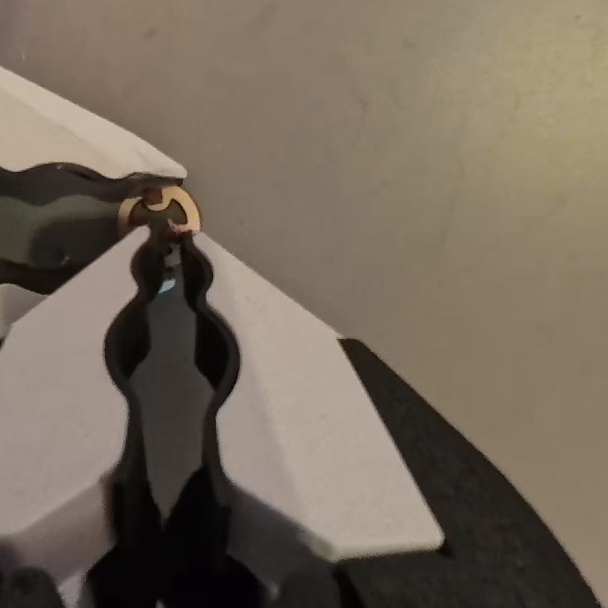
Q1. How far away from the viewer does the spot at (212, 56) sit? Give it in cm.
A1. 14.5 centimeters

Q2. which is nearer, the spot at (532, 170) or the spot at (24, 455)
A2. the spot at (24, 455)

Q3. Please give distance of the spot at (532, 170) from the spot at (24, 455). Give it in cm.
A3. 13.3 centimeters

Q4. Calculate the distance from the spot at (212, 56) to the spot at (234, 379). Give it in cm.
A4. 9.9 centimeters

